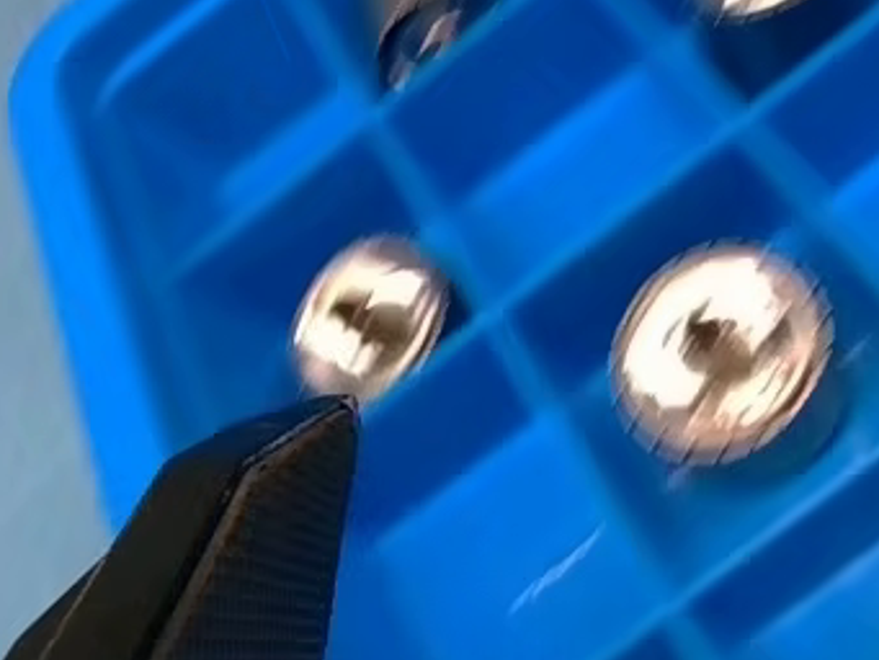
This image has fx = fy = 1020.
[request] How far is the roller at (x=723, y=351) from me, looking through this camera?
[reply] about 0.162 m
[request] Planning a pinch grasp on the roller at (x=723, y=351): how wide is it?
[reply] about 0.037 m
